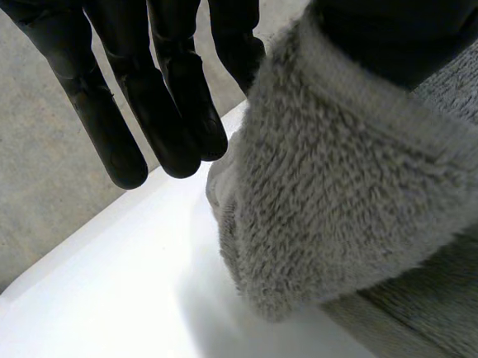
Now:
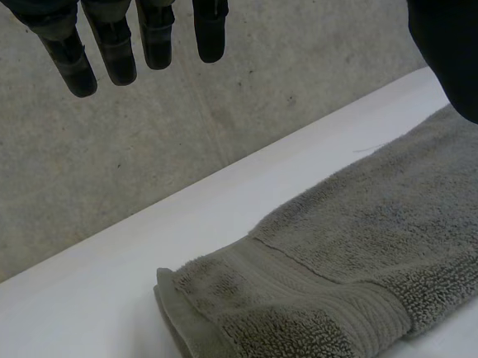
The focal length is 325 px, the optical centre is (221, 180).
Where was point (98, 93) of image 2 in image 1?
hidden
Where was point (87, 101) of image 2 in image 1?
hidden
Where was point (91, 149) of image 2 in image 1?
[83, 130]
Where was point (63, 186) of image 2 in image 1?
[67, 168]
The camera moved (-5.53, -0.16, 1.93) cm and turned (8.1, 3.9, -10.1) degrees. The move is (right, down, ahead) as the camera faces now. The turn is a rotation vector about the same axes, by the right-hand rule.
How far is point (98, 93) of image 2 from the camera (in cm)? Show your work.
Match in image 1: hidden, so can't triangulate
Depth by eye ≈ 59.9 cm
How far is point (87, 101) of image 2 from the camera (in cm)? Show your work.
Match in image 1: hidden, so can't triangulate
Depth by eye ≈ 59.4 cm
